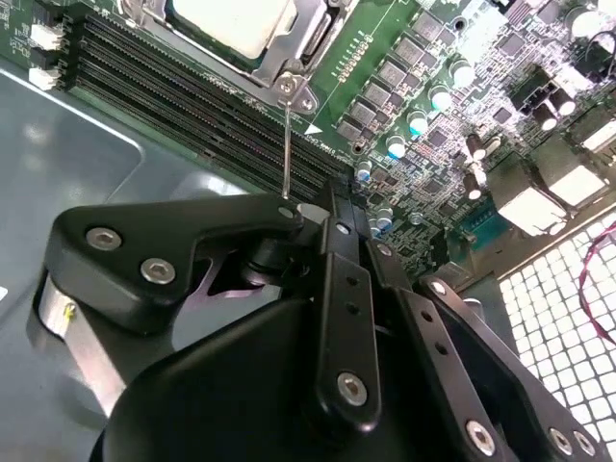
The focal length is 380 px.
1. Estimate depth: the surface at (182, 32).
Close to 155 mm.
2. If I drew a straight line from the surface at (182, 32) to the surface at (150, 304), how long would it be?
The distance is about 132 mm.
3. If I drew a straight line from the surface at (210, 146) to the surface at (329, 96), how long would it be?
Estimated: 67 mm.
4. For this image, is the camera closer to the surface at (600, 421) or not, when compared with the surface at (532, 402)? Return a boolean.
False
